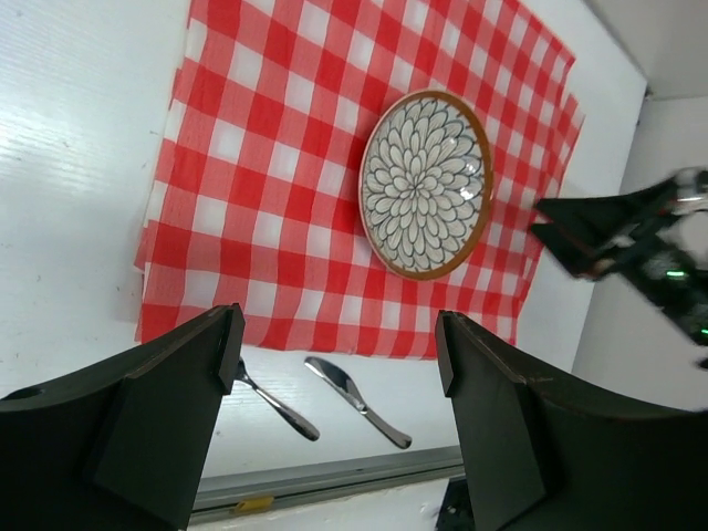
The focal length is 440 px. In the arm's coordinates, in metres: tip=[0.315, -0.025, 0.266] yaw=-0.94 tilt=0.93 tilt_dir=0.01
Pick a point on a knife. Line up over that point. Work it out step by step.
Knife: at (328, 371)
Going straight down, the gripper lands at: (160, 248)
Offset right in the image ≈ 0.167 m
Offset up in the image ≈ -0.150 m
Image right, in the arm's axes = (cos(yaw), sin(yaw)) = (cos(-0.94), sin(-0.94)) = (0.590, -0.808)
Image up, in the arm's axes = (-sin(yaw), cos(yaw)) = (0.808, 0.590)
Move = offset right × image right + offset up × image up = 0.167 × (0.590, -0.808) + (-0.150) × (0.808, 0.590) = (-0.023, -0.223) m
Goal = tip + move = (0.315, -0.025) + (-0.023, -0.223) = (0.292, -0.248) m
Length of the move = √((-0.023)² + (-0.223)²) = 0.224 m
Already lined up (within 0.02 m)? 0.224 ≥ 0.02, so no
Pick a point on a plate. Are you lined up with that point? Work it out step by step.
Plate: at (426, 179)
Going straight down, the gripper lands at: (160, 248)
Offset right in the image ≈ 0.294 m
Offset up in the image ≈ 0.058 m
Image right, in the arm's axes = (cos(yaw), sin(yaw)) = (cos(-0.94), sin(-0.94)) = (0.590, -0.808)
Image up, in the arm's axes = (-sin(yaw), cos(yaw)) = (0.808, 0.590)
Move = offset right × image right + offset up × image up = 0.294 × (0.590, -0.808) + 0.058 × (0.808, 0.590) = (0.220, -0.203) m
Goal = tip + move = (0.315, -0.025) + (0.220, -0.203) = (0.535, -0.228) m
Length of the move = √(0.220² + (-0.203)²) = 0.299 m
Lined up (within 0.02 m)? 0.299 ≥ 0.02, so no
